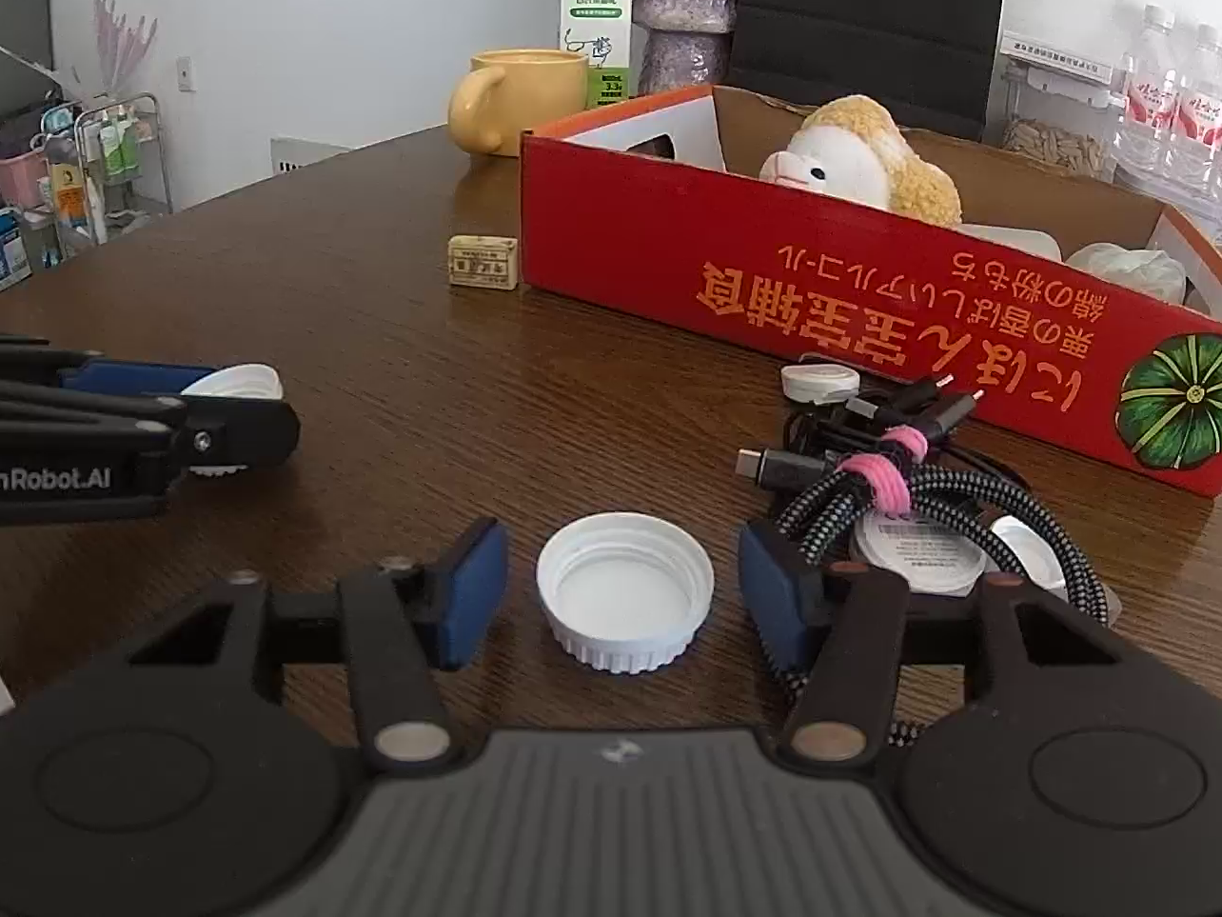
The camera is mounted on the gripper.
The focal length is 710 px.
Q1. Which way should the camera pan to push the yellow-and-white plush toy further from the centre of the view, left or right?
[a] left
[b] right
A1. [a]

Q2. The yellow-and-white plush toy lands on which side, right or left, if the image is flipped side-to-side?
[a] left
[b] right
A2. [a]

